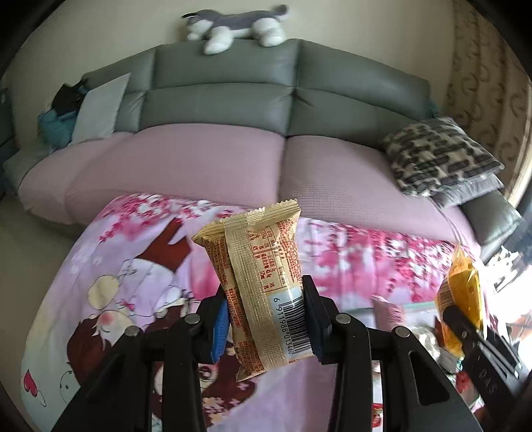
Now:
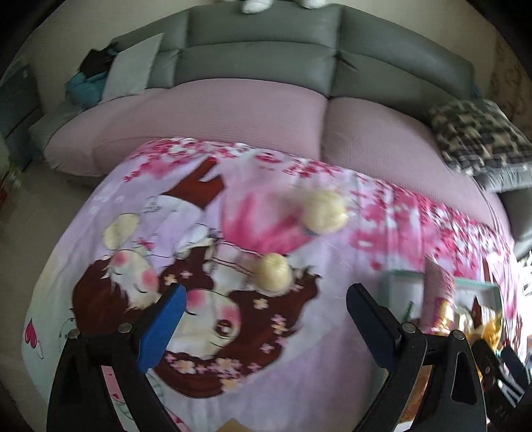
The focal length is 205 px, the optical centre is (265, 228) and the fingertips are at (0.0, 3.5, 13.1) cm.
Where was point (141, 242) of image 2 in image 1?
[123, 303]
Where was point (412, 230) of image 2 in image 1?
[366, 268]
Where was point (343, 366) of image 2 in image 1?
[310, 394]
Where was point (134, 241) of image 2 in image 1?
[117, 302]
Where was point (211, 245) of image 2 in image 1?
[185, 304]
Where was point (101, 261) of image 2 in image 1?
[90, 319]
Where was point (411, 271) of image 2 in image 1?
[364, 307]
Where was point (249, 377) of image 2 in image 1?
[232, 410]
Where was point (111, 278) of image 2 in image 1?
[101, 335]
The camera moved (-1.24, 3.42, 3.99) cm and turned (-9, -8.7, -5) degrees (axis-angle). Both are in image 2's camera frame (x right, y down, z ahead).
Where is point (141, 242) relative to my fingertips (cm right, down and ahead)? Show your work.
Same point in image 1: (123, 303)
Lens distortion: too large to triangulate
Depth ≈ 23.0 cm
Right of the camera ≈ -16.1 cm
Down from the camera ≈ 1.8 cm
From the fingertips = (right, down, depth) - fingertips = (-16.1, 1.8, 23.0) - (0.0, 3.5, 13.1) = (-16.1, -1.7, 9.9) cm
Is that point where the fingertips would close? no
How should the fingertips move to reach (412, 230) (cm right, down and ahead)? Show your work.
Same point in image 1: (366, 268)
Lens distortion: too large to triangulate
Depth ≈ 26.2 cm
Right of the camera ≈ 23.3 cm
Down from the camera ≈ 0.3 cm
From the fingertips = (right, down, depth) - fingertips = (23.3, 0.3, 26.2) - (0.0, 3.5, 13.1) = (23.3, -3.2, 13.1) cm
Is that point where the fingertips would close? no
